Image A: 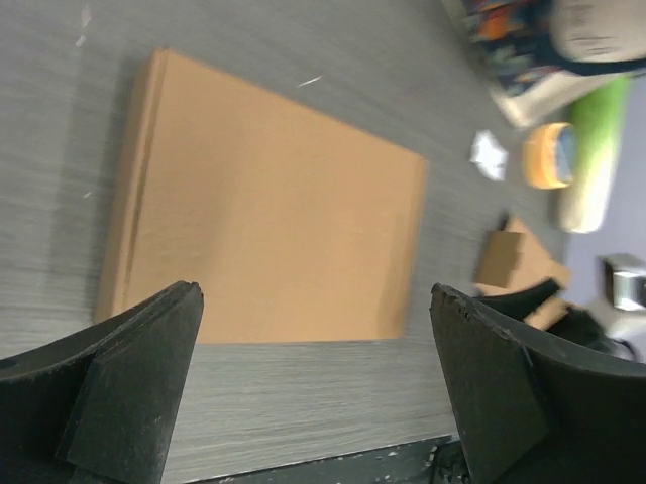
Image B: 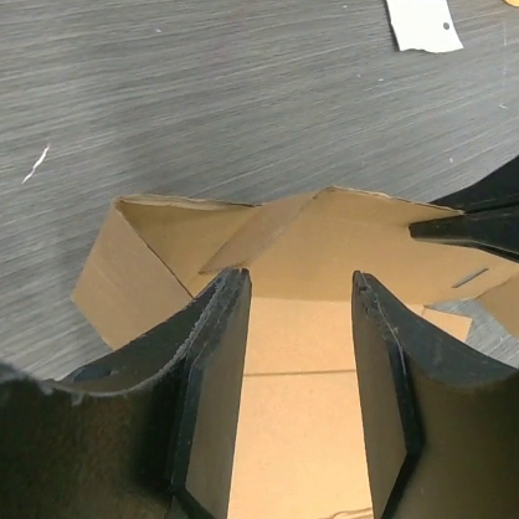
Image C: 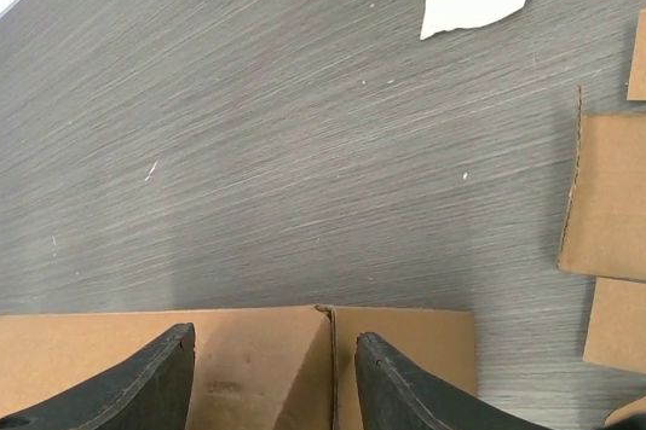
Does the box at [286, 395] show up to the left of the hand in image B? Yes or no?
yes
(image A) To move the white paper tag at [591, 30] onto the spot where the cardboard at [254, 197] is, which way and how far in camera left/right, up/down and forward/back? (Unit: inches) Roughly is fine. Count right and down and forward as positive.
-12, 7, -4
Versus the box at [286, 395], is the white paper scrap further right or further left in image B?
right
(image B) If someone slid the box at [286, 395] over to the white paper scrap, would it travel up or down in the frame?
up
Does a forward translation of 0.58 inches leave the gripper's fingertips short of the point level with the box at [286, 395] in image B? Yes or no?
yes
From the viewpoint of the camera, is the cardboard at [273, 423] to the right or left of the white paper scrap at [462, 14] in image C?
left
